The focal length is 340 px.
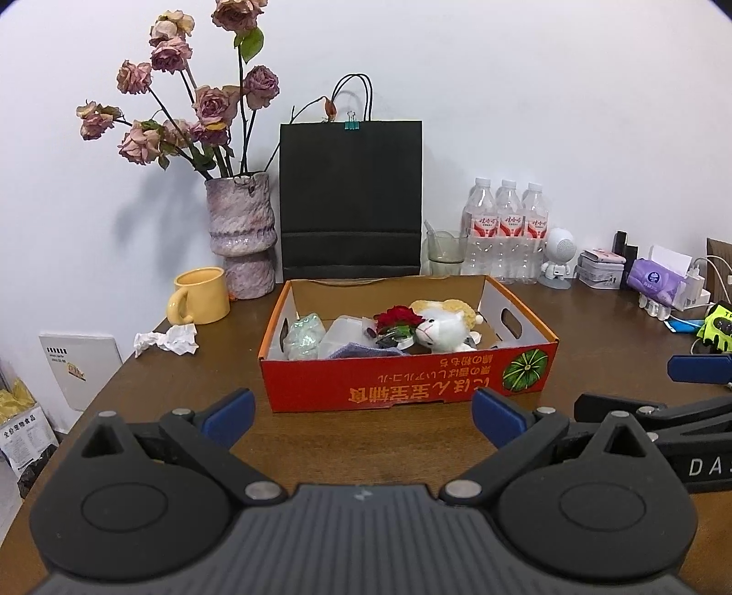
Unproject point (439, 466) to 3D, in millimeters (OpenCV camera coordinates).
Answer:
(70, 148, 287)

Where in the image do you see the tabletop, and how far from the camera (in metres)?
[366, 440], 0.323 metres

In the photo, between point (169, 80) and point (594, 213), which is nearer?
point (169, 80)

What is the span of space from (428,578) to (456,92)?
2.500ft

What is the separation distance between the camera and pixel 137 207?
667mm

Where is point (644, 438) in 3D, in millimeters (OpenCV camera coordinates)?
(77, 37, 65)

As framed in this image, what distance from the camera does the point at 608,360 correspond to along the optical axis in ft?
1.384

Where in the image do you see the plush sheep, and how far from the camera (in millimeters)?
[444, 332], 399 millimeters

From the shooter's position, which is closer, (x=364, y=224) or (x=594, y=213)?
(x=364, y=224)

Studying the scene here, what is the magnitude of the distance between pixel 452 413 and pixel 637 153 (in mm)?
868

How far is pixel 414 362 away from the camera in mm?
335

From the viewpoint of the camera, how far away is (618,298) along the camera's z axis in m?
0.642

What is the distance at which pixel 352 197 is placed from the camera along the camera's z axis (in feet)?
1.909

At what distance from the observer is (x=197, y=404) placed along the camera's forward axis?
1.193ft

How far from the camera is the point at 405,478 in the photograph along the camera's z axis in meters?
0.276

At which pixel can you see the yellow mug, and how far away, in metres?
(199, 295), 0.531 metres

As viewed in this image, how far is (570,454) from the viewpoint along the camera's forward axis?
3.11 inches

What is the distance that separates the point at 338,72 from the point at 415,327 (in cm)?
53.8

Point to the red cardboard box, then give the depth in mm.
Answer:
[407, 382], 347 mm

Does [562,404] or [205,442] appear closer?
[205,442]

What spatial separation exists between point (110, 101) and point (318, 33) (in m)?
0.535
